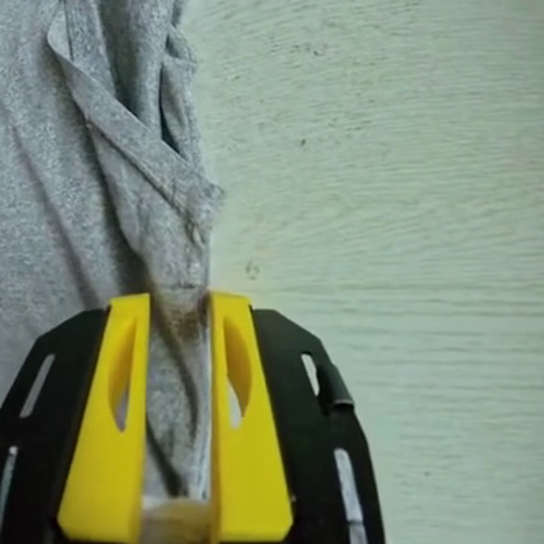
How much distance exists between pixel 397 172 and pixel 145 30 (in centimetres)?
12.2

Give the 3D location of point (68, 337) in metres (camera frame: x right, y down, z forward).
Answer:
(-0.052, 0.017, 0.090)

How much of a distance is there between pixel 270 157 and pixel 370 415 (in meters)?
0.109

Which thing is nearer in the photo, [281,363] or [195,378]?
[281,363]

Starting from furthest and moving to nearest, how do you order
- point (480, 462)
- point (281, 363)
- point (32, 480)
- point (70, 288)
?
point (70, 288), point (480, 462), point (281, 363), point (32, 480)

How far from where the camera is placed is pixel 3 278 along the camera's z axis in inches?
8.61

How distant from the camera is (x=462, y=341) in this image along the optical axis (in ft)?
0.445

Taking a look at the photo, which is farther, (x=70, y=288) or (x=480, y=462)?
(x=70, y=288)

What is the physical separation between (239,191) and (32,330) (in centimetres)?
16.2

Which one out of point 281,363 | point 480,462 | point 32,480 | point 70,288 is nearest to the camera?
point 32,480

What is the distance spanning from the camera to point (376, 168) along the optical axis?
141 millimetres

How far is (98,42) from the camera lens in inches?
6.53

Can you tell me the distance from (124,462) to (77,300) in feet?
0.505

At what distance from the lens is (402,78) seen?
135 millimetres

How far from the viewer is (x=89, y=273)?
182mm

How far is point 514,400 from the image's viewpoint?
0.129 m

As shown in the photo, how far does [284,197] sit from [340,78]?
0.169 feet

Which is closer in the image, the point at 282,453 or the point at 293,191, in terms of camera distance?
the point at 282,453

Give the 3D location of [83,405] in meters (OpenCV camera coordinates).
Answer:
(-0.039, 0.028, 0.072)

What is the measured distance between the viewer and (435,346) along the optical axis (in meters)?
0.139

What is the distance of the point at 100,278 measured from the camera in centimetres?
17.9

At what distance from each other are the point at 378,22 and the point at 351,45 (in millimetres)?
15

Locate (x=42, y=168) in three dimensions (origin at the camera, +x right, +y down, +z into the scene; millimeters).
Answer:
(-127, -62, 191)
